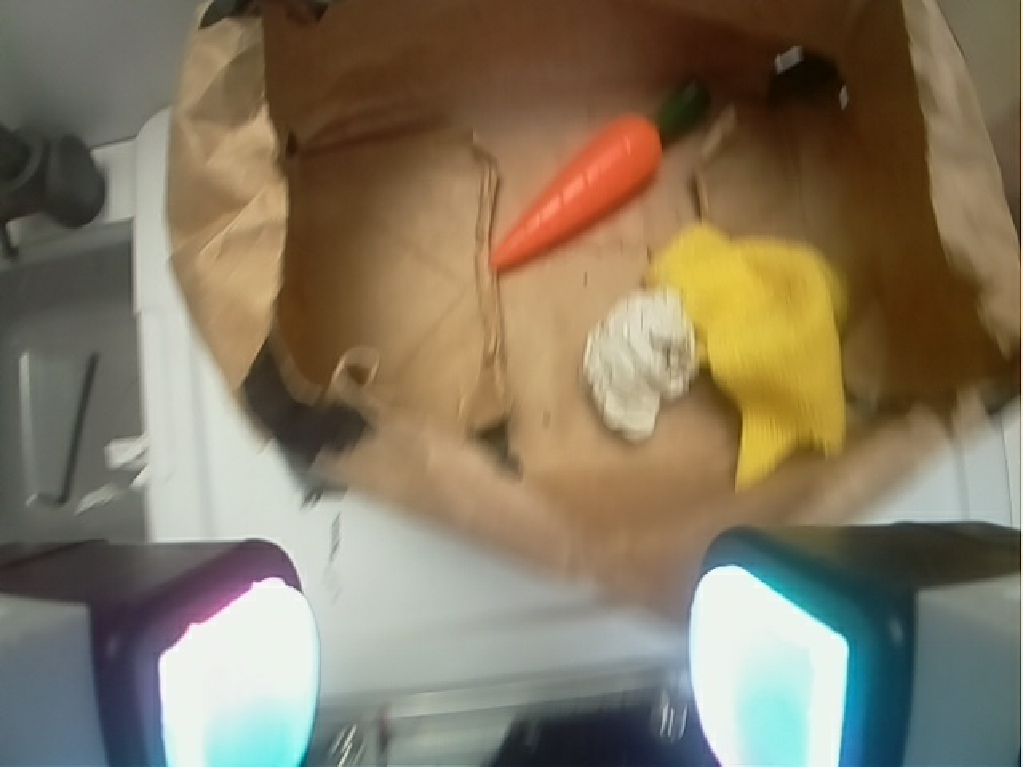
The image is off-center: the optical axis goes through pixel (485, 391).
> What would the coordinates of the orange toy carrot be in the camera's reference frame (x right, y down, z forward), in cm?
[6.3, -10.8, 24.5]
